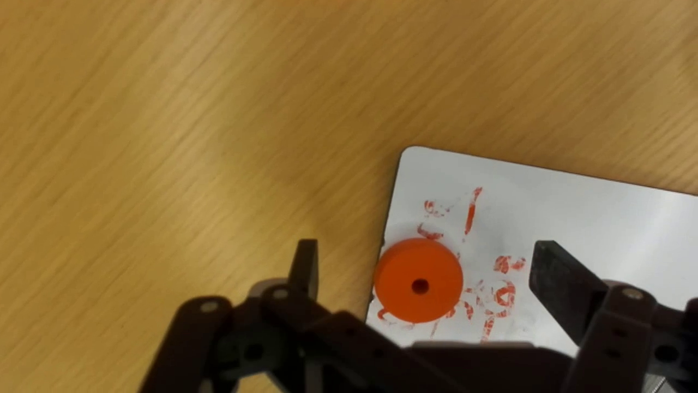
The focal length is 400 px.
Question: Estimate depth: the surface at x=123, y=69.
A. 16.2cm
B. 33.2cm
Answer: A

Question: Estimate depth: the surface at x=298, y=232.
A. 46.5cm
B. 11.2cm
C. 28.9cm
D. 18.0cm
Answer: D

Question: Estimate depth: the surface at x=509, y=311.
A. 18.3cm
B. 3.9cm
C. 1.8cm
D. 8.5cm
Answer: A

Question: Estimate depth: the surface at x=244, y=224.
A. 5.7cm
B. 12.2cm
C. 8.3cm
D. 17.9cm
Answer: D

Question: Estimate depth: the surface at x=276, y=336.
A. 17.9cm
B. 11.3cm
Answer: B

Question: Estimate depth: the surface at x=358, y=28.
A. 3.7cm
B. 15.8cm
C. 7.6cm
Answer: B

